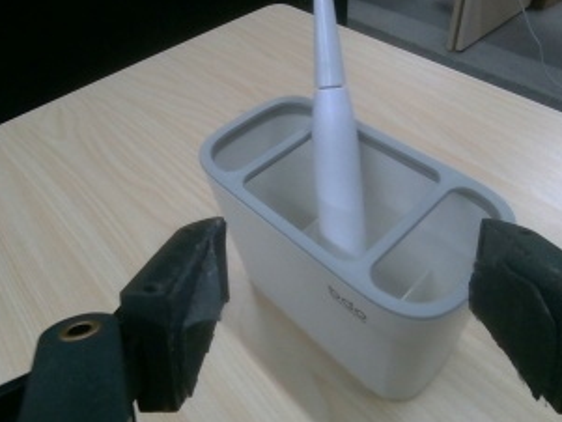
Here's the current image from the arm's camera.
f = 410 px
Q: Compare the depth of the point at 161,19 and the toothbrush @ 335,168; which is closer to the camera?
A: The toothbrush @ 335,168.
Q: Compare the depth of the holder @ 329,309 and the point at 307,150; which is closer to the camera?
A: The holder @ 329,309.
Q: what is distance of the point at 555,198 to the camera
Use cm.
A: 30.3 centimetres.
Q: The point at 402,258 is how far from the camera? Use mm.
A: 241 millimetres.
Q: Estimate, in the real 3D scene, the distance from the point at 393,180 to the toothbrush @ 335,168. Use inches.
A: 1.3 inches.
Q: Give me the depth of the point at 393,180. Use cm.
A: 20.9 centimetres.
